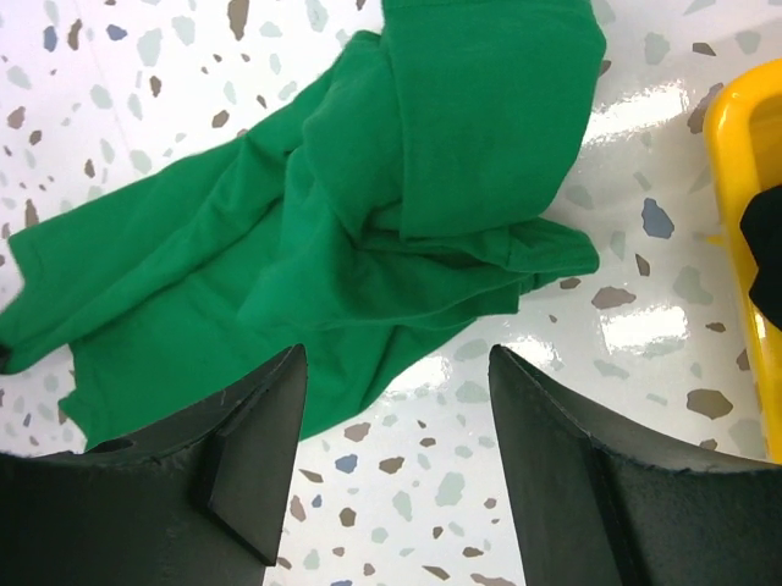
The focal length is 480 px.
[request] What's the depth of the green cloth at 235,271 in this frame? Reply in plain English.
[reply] Depth: 31.5 centimeters.
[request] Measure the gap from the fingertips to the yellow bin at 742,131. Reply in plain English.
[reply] Distance is 14.3 centimeters.
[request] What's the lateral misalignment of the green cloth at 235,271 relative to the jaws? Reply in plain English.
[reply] It comes to 10.7 centimeters to the left.
